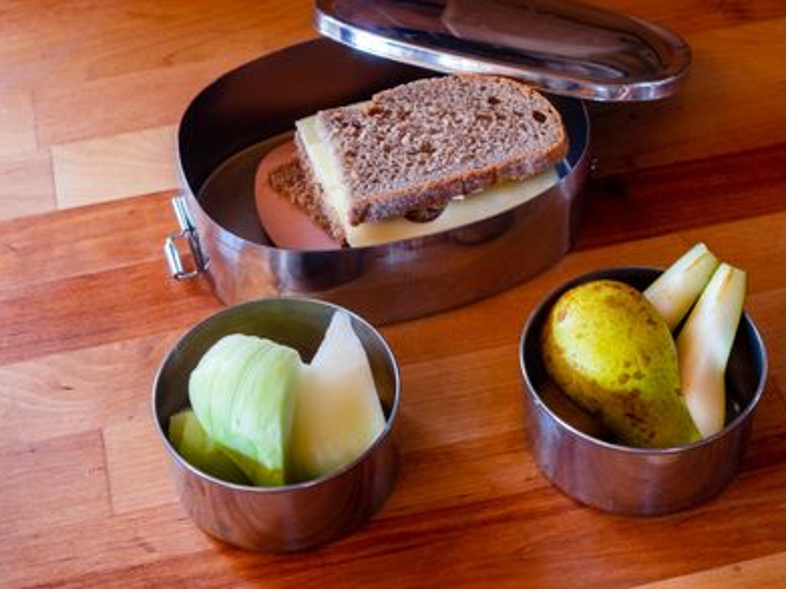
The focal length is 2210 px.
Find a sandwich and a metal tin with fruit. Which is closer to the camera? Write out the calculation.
Sandwich: at (423, 157), depth ≈ 90.5 cm
Metal tin with fruit: at (624, 463), depth ≈ 80.0 cm
Comparison: 80.0 < 90.5
Answer: metal tin with fruit
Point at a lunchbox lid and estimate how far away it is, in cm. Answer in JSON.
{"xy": [505, 37], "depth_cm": 92.8}
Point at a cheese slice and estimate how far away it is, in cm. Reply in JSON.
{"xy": [403, 224], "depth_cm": 89.4}
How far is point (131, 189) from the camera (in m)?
0.965
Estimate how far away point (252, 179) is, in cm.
96.1
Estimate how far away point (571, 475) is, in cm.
82.3
